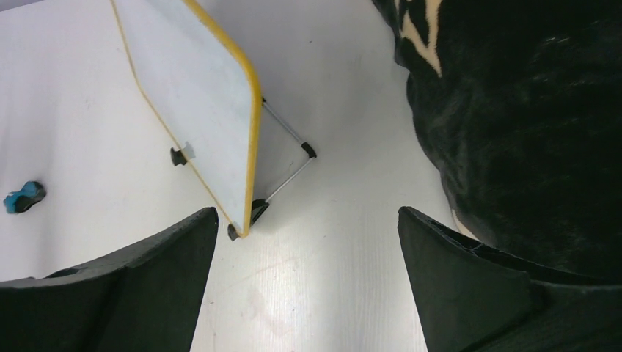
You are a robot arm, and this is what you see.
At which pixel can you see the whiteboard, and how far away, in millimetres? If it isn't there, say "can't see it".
(191,95), 341 millimeters
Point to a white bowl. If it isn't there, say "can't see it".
can't see it
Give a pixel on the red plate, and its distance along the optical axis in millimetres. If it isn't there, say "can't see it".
can't see it
